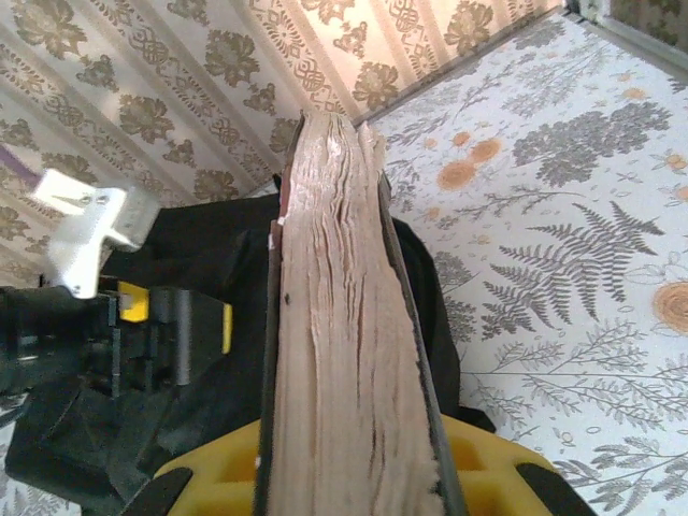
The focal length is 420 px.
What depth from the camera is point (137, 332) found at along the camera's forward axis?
0.246 metres

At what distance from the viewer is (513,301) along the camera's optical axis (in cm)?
34.2

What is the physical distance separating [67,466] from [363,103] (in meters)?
0.536

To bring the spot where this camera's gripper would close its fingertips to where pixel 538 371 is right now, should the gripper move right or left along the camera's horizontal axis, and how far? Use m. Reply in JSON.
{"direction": "right", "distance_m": 0.138}

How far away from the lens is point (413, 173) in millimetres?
483

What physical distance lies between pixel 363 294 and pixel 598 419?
0.275m

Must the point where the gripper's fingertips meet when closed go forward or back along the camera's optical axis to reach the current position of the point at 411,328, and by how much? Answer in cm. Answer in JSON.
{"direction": "back", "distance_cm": 2.4}

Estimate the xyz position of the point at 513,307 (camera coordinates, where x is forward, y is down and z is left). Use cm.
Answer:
(34.0, 4.1, -13.5)

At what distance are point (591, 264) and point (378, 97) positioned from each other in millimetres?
386

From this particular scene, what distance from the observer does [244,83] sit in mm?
545

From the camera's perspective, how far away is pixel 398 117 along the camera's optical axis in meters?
0.557

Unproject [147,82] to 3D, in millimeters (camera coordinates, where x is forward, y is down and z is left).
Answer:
(518, -218, 248)

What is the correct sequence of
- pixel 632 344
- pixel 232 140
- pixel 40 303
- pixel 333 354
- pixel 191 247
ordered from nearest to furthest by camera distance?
pixel 333 354
pixel 40 303
pixel 632 344
pixel 191 247
pixel 232 140

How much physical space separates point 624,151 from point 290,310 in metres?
0.409

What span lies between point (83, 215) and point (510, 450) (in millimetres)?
272

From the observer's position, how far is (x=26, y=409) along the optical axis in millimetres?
401

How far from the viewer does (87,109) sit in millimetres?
525

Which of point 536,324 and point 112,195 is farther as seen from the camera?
point 536,324

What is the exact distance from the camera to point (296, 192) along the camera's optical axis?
3.39 inches

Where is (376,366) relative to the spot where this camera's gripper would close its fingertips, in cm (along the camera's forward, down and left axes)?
(-2.8, -1.9, -0.3)

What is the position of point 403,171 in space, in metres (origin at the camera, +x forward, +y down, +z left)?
(0.493, -0.101, -0.066)

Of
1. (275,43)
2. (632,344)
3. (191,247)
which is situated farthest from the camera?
(275,43)

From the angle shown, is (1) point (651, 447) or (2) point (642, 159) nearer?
(1) point (651, 447)

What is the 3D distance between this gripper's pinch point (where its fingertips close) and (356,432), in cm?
3.6

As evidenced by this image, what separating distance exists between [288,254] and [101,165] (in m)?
0.618

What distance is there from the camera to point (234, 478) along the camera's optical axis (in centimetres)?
6.8

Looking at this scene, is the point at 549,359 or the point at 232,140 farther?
the point at 232,140
